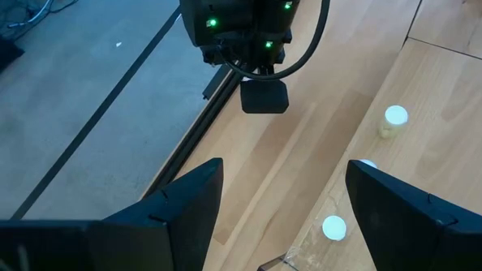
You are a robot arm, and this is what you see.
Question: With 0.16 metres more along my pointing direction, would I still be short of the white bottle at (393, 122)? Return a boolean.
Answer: true

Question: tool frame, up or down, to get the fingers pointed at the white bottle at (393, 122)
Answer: down

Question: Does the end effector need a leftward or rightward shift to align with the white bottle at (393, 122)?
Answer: right

